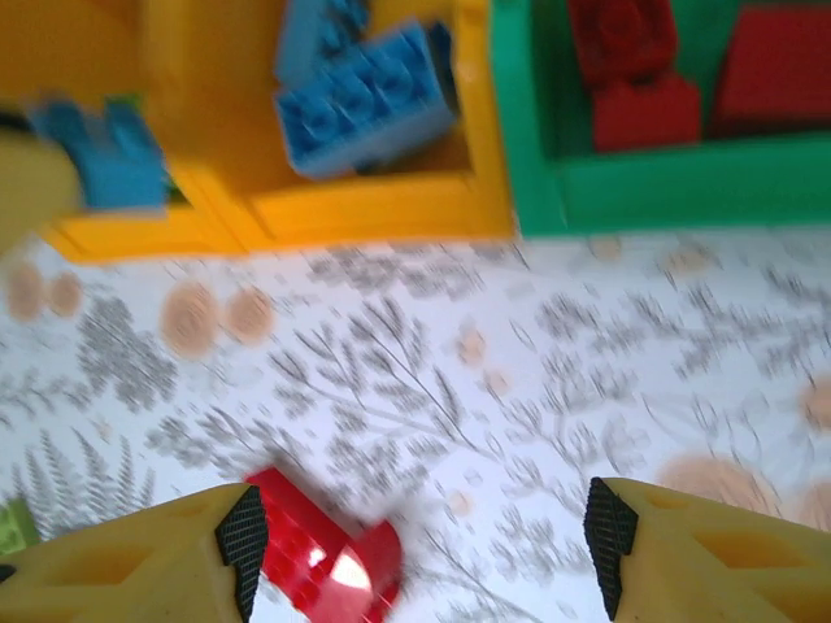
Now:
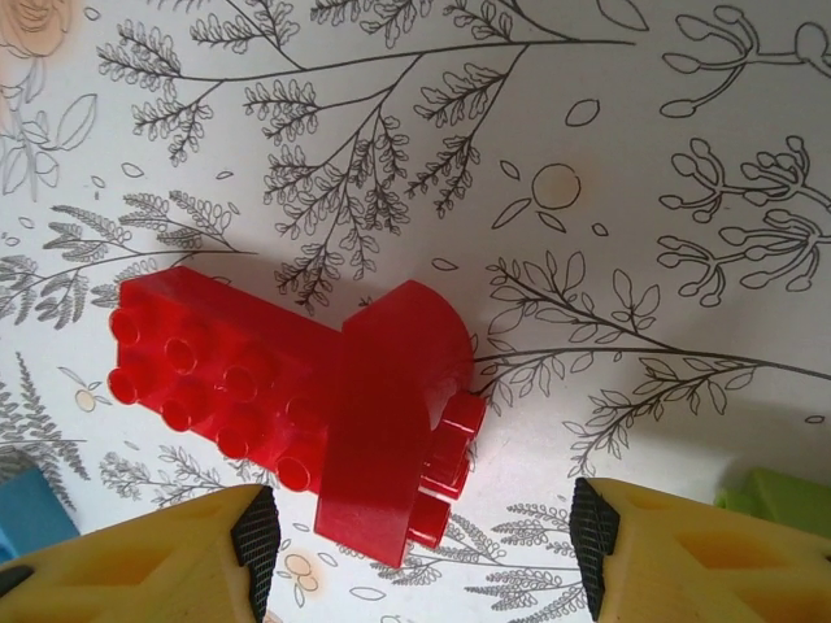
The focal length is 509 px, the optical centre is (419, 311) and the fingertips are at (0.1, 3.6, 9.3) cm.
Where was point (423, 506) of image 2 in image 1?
out of view
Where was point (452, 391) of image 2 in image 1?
[387, 580]
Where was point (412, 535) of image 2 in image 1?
out of view
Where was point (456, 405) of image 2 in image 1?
[386, 588]
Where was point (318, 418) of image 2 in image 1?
[319, 575]
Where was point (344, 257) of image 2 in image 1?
[357, 496]
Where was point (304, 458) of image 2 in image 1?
[307, 595]
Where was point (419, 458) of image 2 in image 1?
[361, 613]
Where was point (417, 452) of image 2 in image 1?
[361, 609]
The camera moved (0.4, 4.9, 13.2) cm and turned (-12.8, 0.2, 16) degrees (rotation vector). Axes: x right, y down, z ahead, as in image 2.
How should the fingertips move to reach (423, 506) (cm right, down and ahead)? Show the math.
Match in image 1: out of view, so can't triangulate
Depth ~ 10.3 cm
Right of the camera = (x - centre x) * depth / focal length = (423 - 419) * 10.3 / 509 = 0.1 cm
Down from the camera = (y - centre y) * depth / focal length = (506 - 311) * 10.3 / 509 = 3.9 cm
Offset = (right, down, depth) - fingertips = (0.1, 3.9, 10.3) - (0.1, 3.6, 9.3) = (0.0, 0.3, 1.0) cm
Between the fingers? maybe
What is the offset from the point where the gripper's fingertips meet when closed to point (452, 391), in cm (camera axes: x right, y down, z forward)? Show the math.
Match in image 1: (387, 580)
Lens distortion: too large to triangulate
Depth ~ 10.3 cm
Right of the camera = (x - centre x) * depth / focal length = (452 - 419) * 10.3 / 509 = 0.7 cm
Down from the camera = (y - centre y) * depth / focal length = (391 - 311) * 10.3 / 509 = 1.6 cm
Offset = (right, down, depth) - fingertips = (0.7, 1.6, 10.3) - (0.1, 3.6, 9.3) = (0.6, -2.0, 1.0) cm
Between the fingers? no
